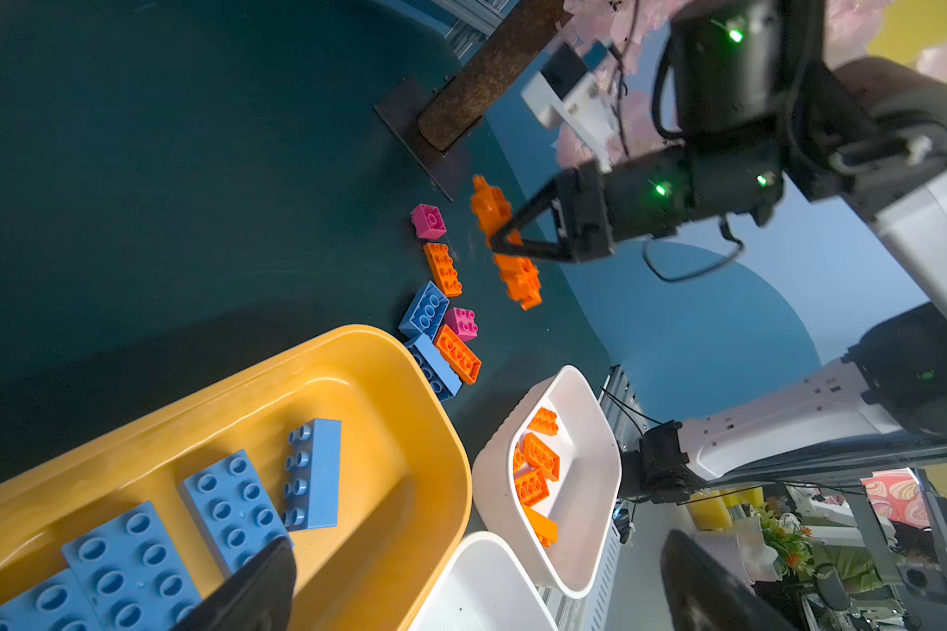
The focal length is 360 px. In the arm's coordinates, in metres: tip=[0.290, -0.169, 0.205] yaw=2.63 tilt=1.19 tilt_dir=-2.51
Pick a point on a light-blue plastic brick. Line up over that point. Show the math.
Light-blue plastic brick: pixel (126, 564)
Going straight down, the gripper lands at: (228, 568)
Gap right in the picture ≈ -0.048 m
Gap up in the picture ≈ 0.000 m
Picture right, in the arm's axes = (cos(yaw), sin(yaw)) = (cos(2.63), sin(2.63)) = (-0.872, 0.490)
Picture up, in the arm's axes = (-sin(yaw), cos(yaw)) = (-0.490, -0.872)
Move = gap right * picture right + gap up * picture up = -0.048 * (-0.872, 0.490) + 0.000 * (-0.490, -0.872) = (0.042, -0.024) m
New position = tip + move = (0.290, -0.169) + (0.042, -0.024) = (0.332, -0.193) m
Length of the move = sqrt(0.042^2 + (-0.024)^2) = 0.048 m
Lined up to begin with (within 0.02 m)? 0.048 >= 0.02, so no
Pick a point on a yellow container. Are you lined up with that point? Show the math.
Yellow container: pixel (371, 564)
Going straight down, the gripper lands at: (228, 568)
Gap right in the picture ≈ 0.092 m
Gap up in the picture ≈ 0.001 m
Picture right, in the arm's axes = (cos(yaw), sin(yaw)) = (cos(2.63), sin(2.63)) = (-0.872, 0.490)
Picture up, in the arm's axes = (-sin(yaw), cos(yaw)) = (-0.490, -0.872)
Move = gap right * picture right + gap up * picture up = 0.092 * (-0.872, 0.490) + 0.001 * (-0.490, -0.872) = (-0.081, 0.044) m
New position = tip + move = (0.290, -0.169) + (-0.081, 0.044) = (0.209, -0.125) m
Length of the move = sqrt((-0.081)^2 + 0.044^2) = 0.092 m
Lined up (within 0.02 m)? 0.092 >= 0.02, so no
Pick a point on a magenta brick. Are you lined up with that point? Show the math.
Magenta brick: pixel (425, 215)
Going straight down, the gripper lands at: (228, 568)
Gap right in the picture ≈ 0.100 m
Gap up in the picture ≈ 0.332 m
Picture right, in the arm's axes = (cos(yaw), sin(yaw)) = (cos(2.63), sin(2.63)) = (-0.872, 0.490)
Picture up, in the arm's axes = (-sin(yaw), cos(yaw)) = (-0.490, -0.872)
Move = gap right * picture right + gap up * picture up = 0.100 * (-0.872, 0.490) + 0.332 * (-0.490, -0.872) = (-0.250, -0.241) m
New position = tip + move = (0.290, -0.169) + (-0.250, -0.241) = (0.040, -0.410) m
Length of the move = sqrt((-0.250)^2 + (-0.241)^2) = 0.347 m
Lined up (within 0.02 m)? 0.347 >= 0.02, so no
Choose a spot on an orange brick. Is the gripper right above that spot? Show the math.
Orange brick: pixel (469, 366)
Going straight down, the gripper lands at: (228, 568)
Gap right in the picture ≈ 0.185 m
Gap up in the picture ≈ 0.182 m
Picture right, in the arm's axes = (cos(yaw), sin(yaw)) = (cos(2.63), sin(2.63)) = (-0.872, 0.490)
Picture up, in the arm's axes = (-sin(yaw), cos(yaw)) = (-0.490, -0.872)
Move = gap right * picture right + gap up * picture up = 0.185 * (-0.872, 0.490) + 0.182 * (-0.490, -0.872) = (-0.251, -0.068) m
New position = tip + move = (0.290, -0.169) + (-0.251, -0.068) = (0.039, -0.237) m
Length of the move = sqrt((-0.251)^2 + (-0.068)^2) = 0.260 m
Lined up (within 0.02 m)? 0.260 >= 0.02, so no
